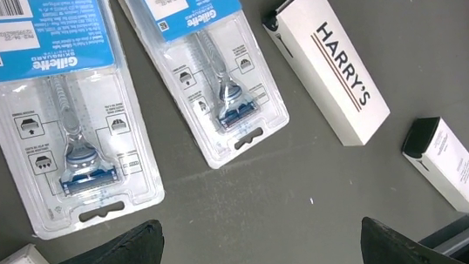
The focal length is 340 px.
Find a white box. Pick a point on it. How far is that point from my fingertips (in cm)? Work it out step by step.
Where the fingertips would meet: at (260, 227), depth ≈ 14.9 cm
White box: at (304, 28), depth ≈ 32.4 cm
Ahead = object depth - fingertip depth = 32.4 - 14.9 = 17.5 cm
Right of the fingertips ≈ 4.4 cm
Down from the fingertips ≈ -16.8 cm
Straight-line distance = √(ahead² + right² + down²) = √(17.5² + 4.4² + (-16.8)²) = 24.7 cm
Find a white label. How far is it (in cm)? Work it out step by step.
Location: (12, 35)
Edge pixels: (6, 23), (8, 51)
Apparent span = √((8 - 6)² + (51 - 23)²) = 28 px
True span ≈ 1.8 cm
Distance from the camera = focal length · true span / apparent span = 340 · 1.8 / 28 = 21.9 cm
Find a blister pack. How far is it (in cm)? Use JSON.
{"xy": [53, 80], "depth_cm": 24.4}
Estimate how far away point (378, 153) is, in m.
0.43
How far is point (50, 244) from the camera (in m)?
0.27
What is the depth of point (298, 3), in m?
0.32
